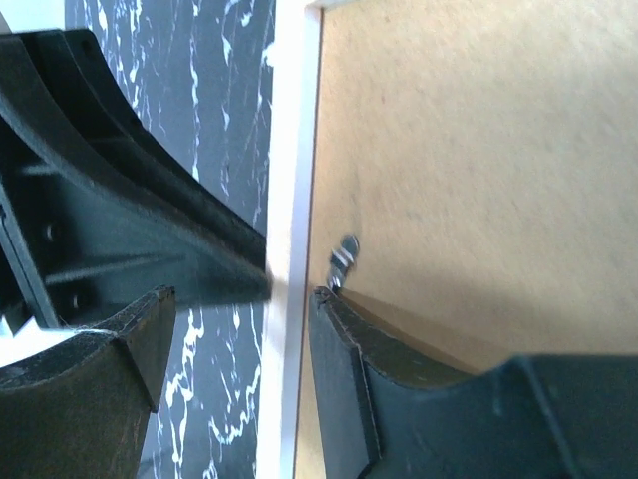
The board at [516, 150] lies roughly 9.3 centimeters from the fingertips.
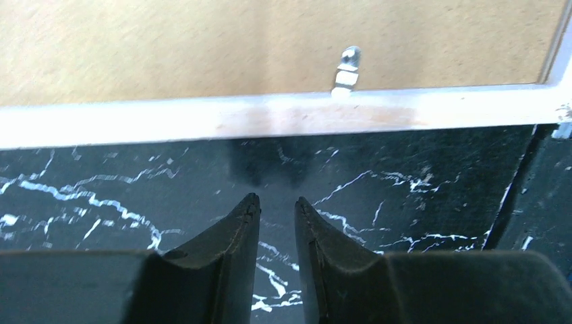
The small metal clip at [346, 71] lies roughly 7.0 centimeters from the fingertips.
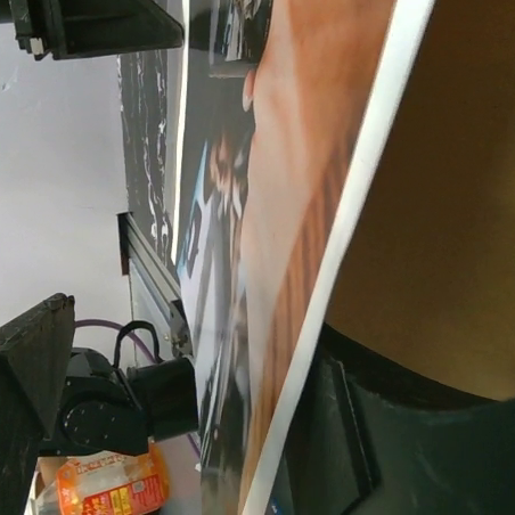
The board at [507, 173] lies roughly 10.2 centimeters from the fingertips.
